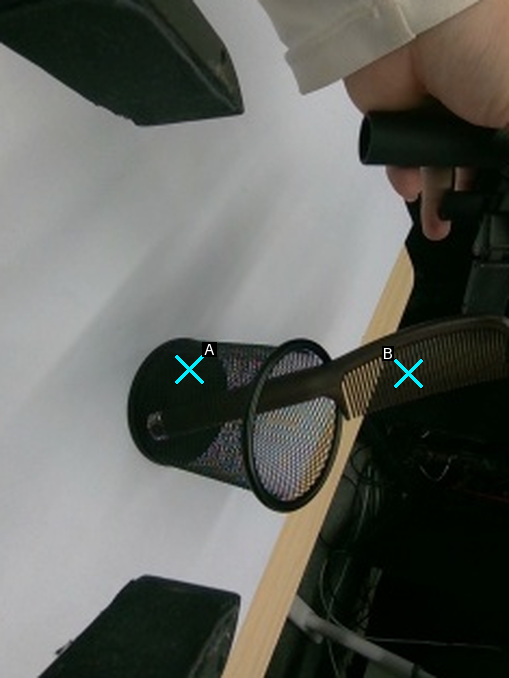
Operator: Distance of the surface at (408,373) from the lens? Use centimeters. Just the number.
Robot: 26.9
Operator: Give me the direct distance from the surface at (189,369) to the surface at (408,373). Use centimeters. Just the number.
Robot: 12.4
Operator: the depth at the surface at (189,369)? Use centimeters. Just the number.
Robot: 26.7
